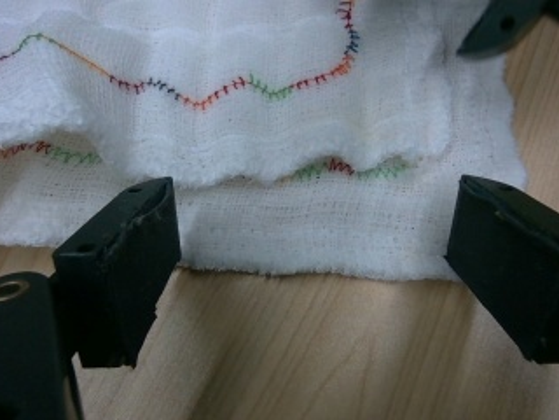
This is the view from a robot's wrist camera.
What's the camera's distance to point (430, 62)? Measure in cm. 12.0
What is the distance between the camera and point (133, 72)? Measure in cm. 11.3
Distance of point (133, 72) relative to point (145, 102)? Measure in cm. 1.0
